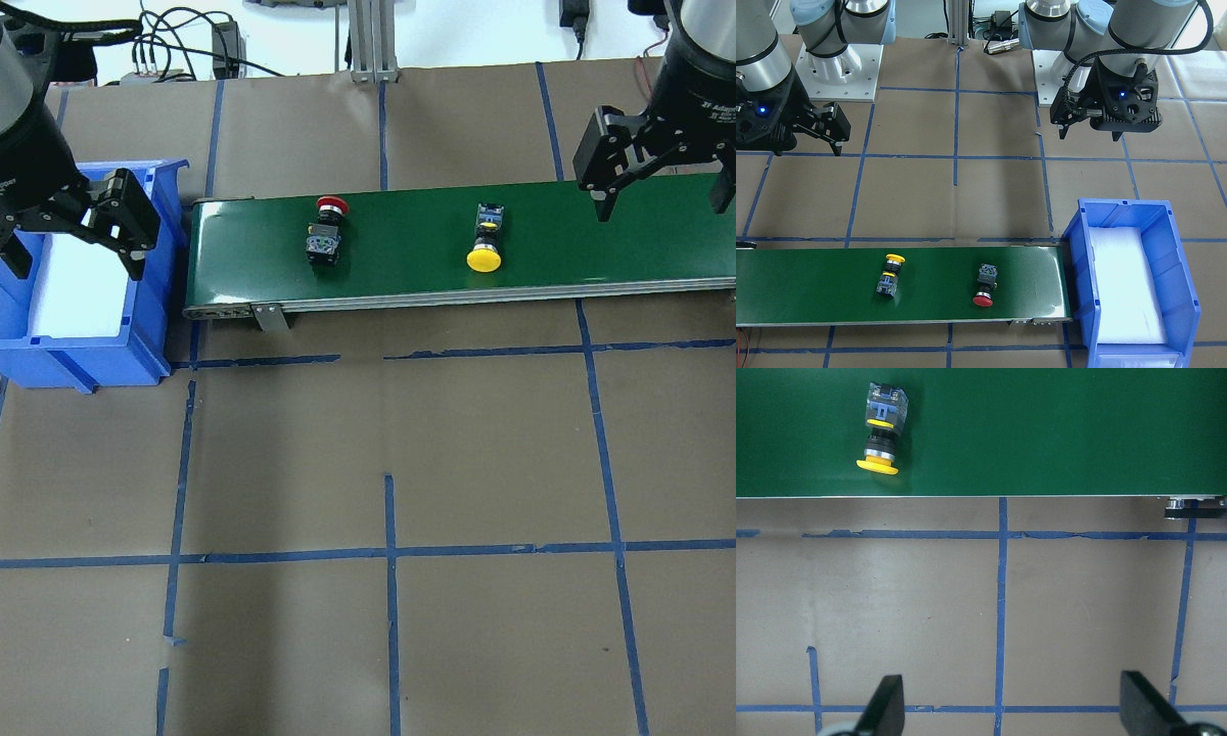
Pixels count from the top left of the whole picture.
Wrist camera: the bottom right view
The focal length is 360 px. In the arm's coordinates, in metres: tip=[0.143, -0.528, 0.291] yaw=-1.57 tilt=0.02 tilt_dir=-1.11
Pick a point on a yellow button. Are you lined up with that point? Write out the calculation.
Yellow button: pixel (882, 437)
Spot straight below the gripper: (989, 573)
Error right in the image: about -0.102 m
Error up in the image: about 0.149 m
Image right, in the arm's axes = (cos(yaw), sin(yaw)) = (cos(-1.57), sin(-1.57)) = (0.001, -1.000)
Image up, in the arm's axes = (-sin(yaw), cos(yaw)) = (1.000, 0.001)
Move = error right * image right + error up * image up = -0.102 * (0.001, -1.000) + 0.149 * (1.000, 0.001) = (0.149, 0.102) m
Goal = tip + move = (0.143, -0.528) + (0.149, 0.102) = (0.292, -0.426) m
Distance to move = sqrt(0.149^2 + 0.102^2) = 0.181 m
Lined up (within 0.02 m)? 0.181 >= 0.02, so no
